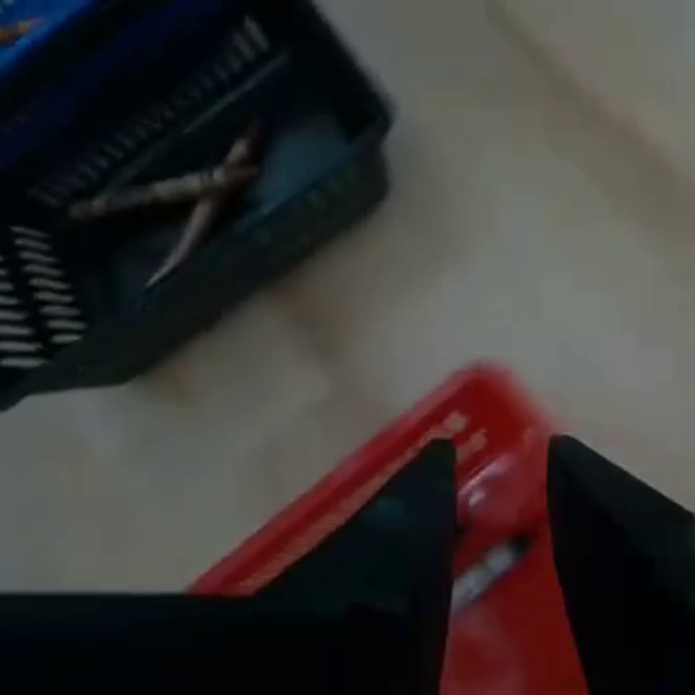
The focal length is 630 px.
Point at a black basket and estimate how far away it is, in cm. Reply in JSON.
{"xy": [126, 103], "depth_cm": 24.1}
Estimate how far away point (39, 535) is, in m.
0.236
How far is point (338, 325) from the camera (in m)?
0.227
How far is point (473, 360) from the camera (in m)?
0.212
